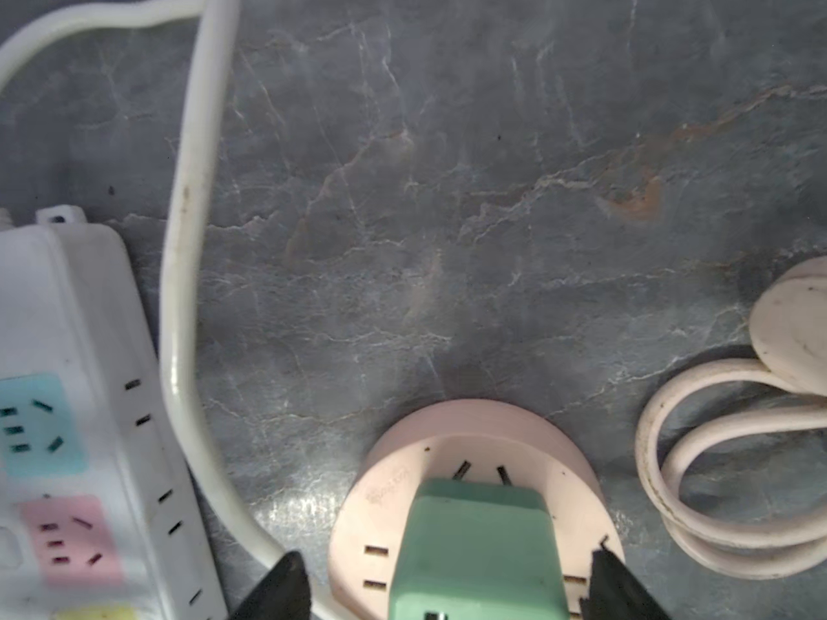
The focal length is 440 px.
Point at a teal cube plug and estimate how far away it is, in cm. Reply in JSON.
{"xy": [477, 592], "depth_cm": 9.6}
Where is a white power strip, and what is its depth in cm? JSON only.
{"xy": [8, 318], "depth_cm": 14.4}
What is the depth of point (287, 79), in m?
0.15
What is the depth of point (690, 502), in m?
0.17
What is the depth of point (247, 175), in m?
0.16
